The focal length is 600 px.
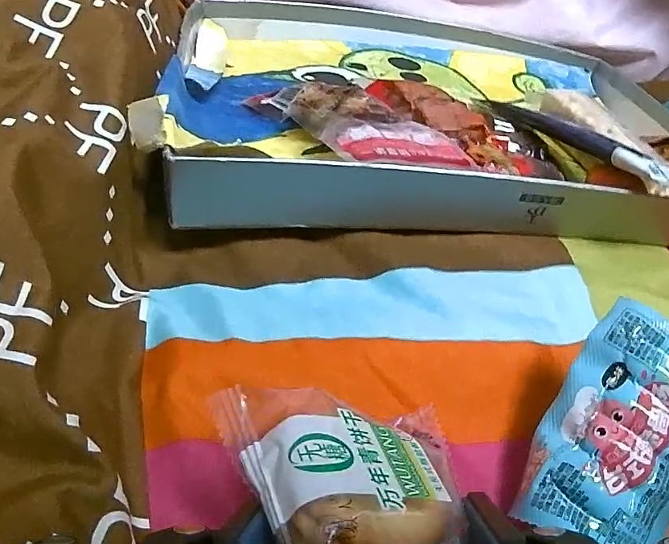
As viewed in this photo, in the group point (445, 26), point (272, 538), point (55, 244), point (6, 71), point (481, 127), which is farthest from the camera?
point (445, 26)

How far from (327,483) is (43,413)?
8.3 centimetres

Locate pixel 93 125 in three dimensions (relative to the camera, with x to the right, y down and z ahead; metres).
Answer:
(-0.096, -0.061, 0.225)

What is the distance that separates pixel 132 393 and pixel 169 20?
9.09 inches

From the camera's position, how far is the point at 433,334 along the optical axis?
231 mm

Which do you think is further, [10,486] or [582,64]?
[582,64]

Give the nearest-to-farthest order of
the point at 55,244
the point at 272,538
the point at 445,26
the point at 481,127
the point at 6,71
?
the point at 272,538, the point at 55,244, the point at 6,71, the point at 481,127, the point at 445,26

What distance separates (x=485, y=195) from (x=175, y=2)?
0.752 ft

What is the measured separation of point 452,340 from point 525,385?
0.035 m

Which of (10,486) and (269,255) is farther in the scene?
(269,255)

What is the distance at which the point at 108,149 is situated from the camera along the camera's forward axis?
0.224 metres

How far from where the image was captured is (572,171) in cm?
31.9

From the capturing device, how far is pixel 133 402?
0.617 feet

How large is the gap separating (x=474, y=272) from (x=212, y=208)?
117mm

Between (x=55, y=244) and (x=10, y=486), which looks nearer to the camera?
(x=10, y=486)

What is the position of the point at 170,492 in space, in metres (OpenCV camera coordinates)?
(-0.051, 0.066, 0.170)

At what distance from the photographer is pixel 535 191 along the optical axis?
265mm

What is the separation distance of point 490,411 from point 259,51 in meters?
0.318

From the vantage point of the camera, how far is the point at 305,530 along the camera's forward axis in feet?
0.394

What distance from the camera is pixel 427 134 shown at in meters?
0.283

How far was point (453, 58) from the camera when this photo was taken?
1.514ft

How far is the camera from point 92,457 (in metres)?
0.152

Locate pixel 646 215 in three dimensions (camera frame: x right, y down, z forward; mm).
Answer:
(161, -34, 284)
